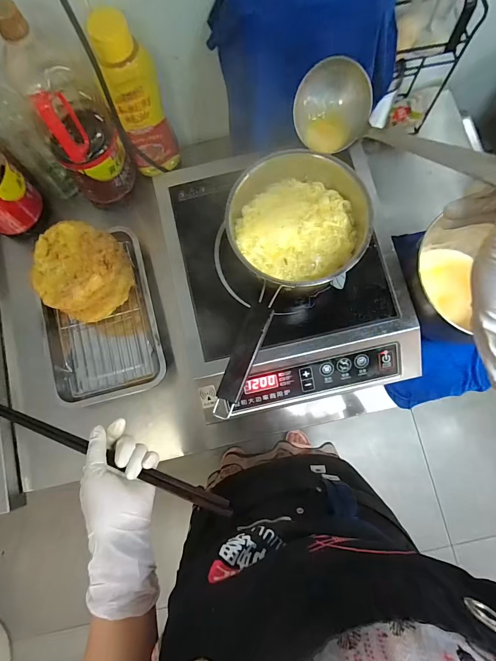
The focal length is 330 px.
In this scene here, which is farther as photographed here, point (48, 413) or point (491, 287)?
point (48, 413)

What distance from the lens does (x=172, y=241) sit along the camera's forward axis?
0.549 meters

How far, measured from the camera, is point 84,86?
0.520 m

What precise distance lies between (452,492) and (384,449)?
0.910 feet

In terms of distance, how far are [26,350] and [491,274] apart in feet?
2.524

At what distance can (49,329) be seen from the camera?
598mm

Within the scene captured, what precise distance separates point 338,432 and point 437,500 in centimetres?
44.6

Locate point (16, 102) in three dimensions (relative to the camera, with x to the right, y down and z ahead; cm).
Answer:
(-35.1, -34.0, 53.3)

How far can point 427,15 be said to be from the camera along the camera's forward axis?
1.752ft

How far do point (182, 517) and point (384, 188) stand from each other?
60.8 centimetres

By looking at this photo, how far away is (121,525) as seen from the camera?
302mm

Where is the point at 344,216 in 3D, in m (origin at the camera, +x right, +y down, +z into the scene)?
(0.130, -0.150, 0.470)

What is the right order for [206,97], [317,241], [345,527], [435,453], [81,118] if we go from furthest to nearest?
1. [435,453]
2. [206,97]
3. [81,118]
4. [317,241]
5. [345,527]

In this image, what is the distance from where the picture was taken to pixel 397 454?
1.292m

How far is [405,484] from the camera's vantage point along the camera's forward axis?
4.176 ft

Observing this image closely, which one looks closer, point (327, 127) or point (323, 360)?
point (327, 127)

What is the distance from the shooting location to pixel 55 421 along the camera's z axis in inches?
26.55

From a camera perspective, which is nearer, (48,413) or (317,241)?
(317,241)

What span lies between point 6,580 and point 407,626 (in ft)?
5.785

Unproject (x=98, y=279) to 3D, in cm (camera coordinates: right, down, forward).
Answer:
(-23.3, -7.5, 52.1)

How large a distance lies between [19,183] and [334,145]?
54.7 cm

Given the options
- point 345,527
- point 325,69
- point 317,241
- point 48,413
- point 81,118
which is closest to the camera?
point 325,69

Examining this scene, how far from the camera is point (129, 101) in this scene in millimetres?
553
